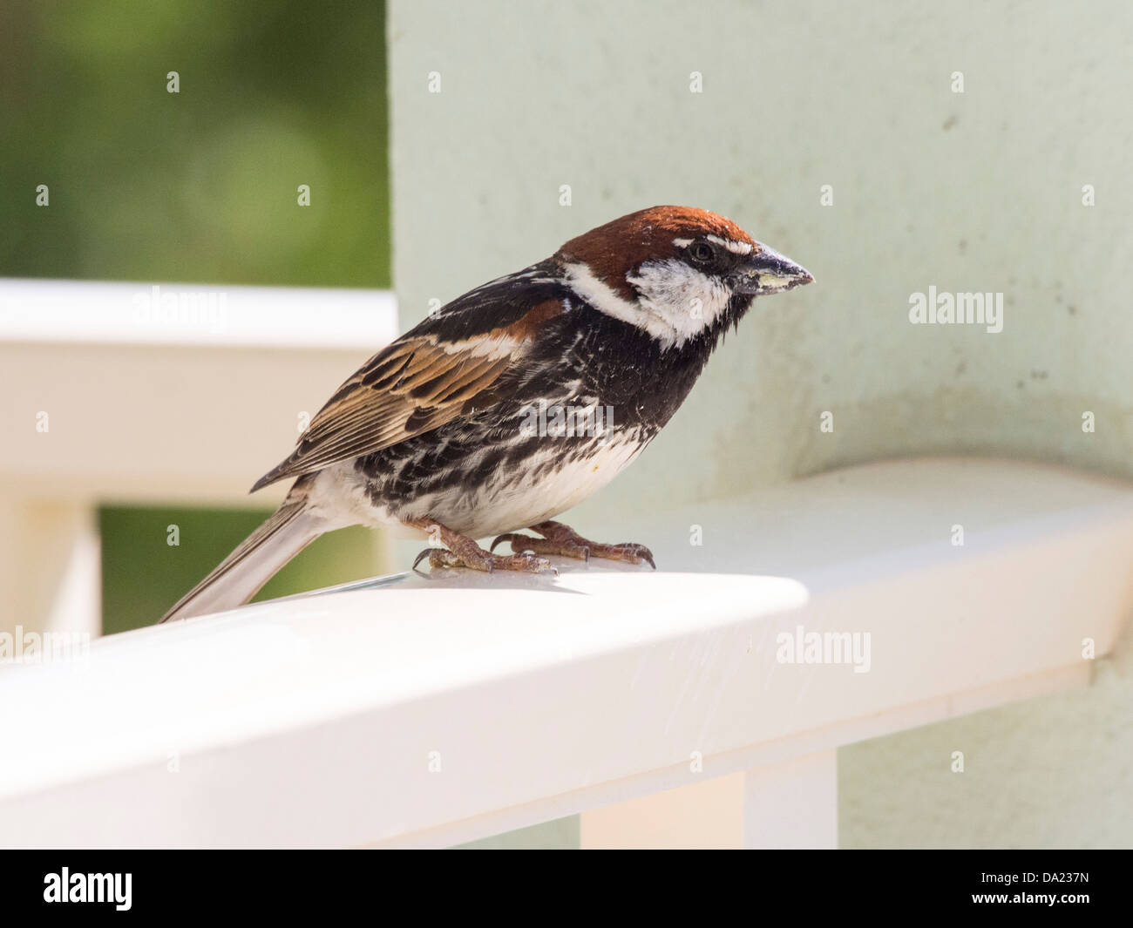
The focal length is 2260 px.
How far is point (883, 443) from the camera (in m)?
0.494
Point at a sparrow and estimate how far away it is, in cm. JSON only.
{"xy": [514, 401], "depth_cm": 43.6}
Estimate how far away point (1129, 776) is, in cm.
45.8
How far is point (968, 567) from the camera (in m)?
0.412
